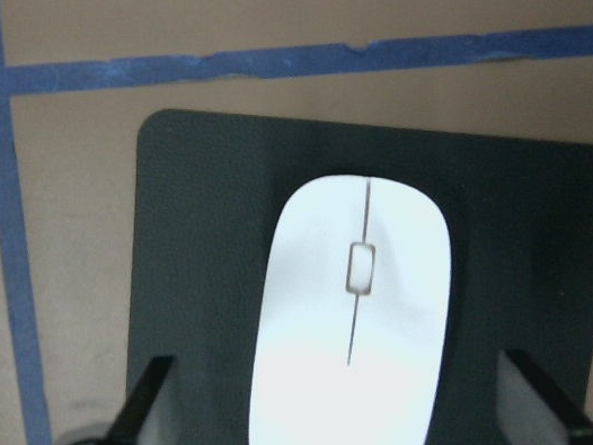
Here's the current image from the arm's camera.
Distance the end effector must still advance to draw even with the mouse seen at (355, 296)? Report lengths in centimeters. 1.2
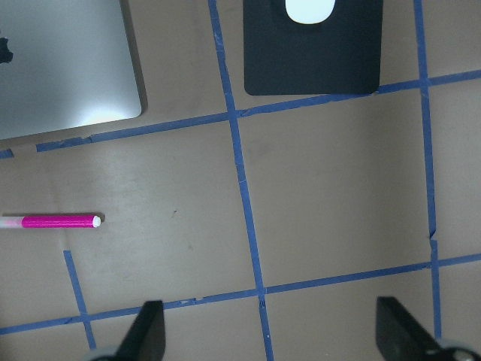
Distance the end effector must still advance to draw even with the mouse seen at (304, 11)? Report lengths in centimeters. 26.4
